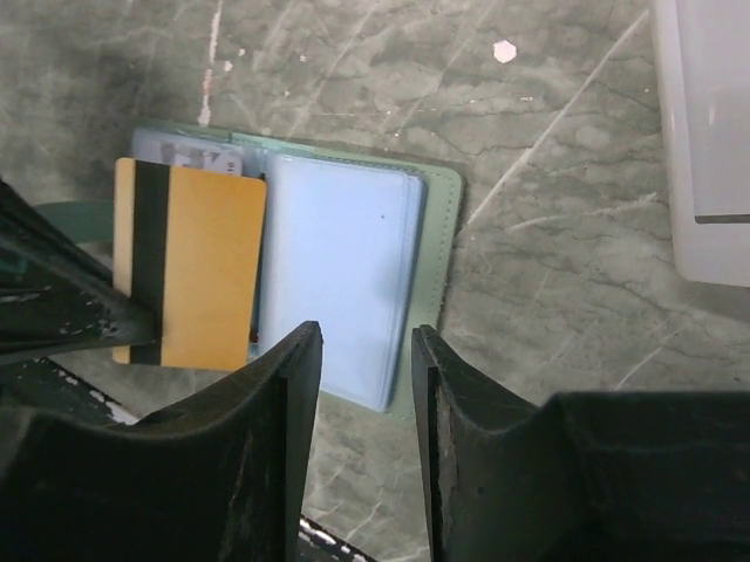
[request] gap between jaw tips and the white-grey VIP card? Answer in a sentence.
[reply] Distance is 128 mm.
